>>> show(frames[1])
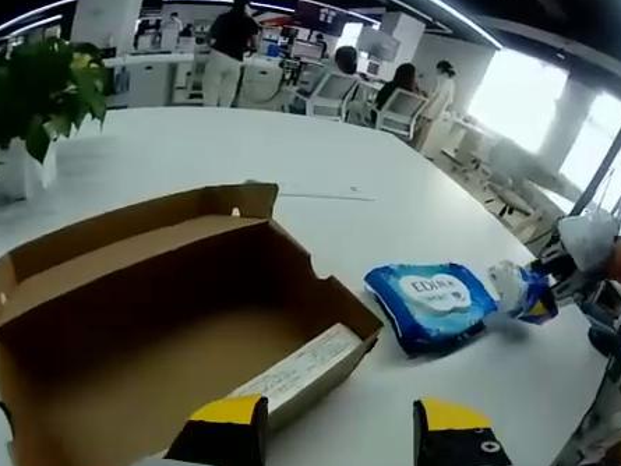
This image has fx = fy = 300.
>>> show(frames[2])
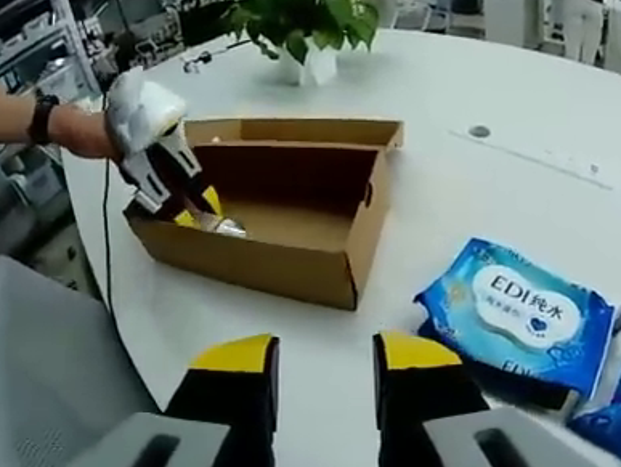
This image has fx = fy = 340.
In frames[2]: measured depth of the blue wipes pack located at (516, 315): 24.0 cm
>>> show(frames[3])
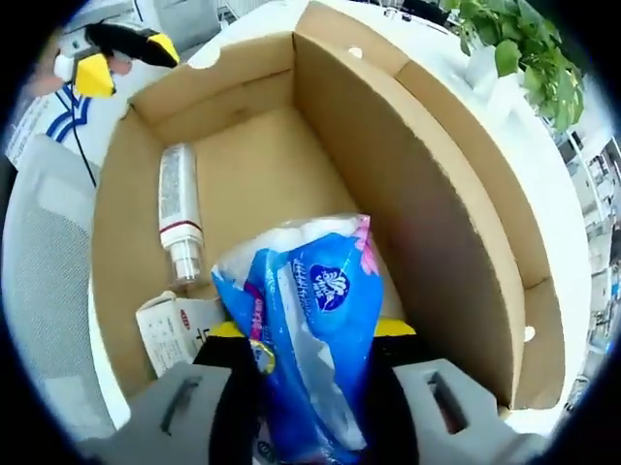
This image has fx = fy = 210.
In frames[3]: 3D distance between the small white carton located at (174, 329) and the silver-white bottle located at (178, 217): 8.0 cm
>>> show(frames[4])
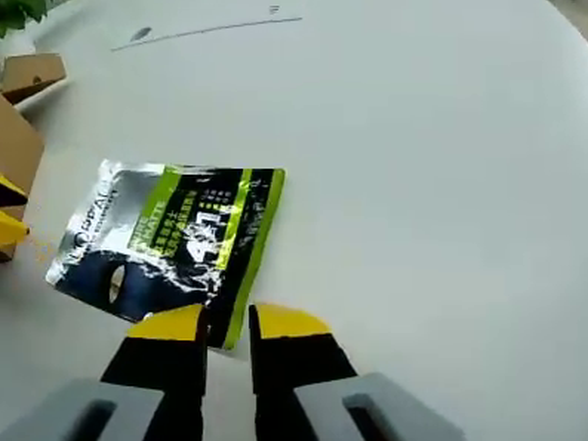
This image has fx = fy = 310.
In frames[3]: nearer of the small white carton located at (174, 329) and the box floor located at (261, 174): The small white carton
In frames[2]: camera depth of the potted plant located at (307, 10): 60.5 cm
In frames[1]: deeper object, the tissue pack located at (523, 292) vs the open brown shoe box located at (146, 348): The tissue pack
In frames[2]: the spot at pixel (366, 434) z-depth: 24.5 cm
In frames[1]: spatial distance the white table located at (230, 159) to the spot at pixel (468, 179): 377.4 cm
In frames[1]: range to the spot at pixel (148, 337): 24.2 cm
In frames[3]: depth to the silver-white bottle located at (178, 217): 11.9 cm
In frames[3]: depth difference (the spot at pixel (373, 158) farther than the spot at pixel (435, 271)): 2.0 cm
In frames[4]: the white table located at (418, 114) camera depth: 22.0 cm
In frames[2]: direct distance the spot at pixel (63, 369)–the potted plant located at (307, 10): 74.8 cm
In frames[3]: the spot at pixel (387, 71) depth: 17.8 cm
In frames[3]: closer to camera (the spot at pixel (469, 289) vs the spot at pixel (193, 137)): The spot at pixel (469, 289)
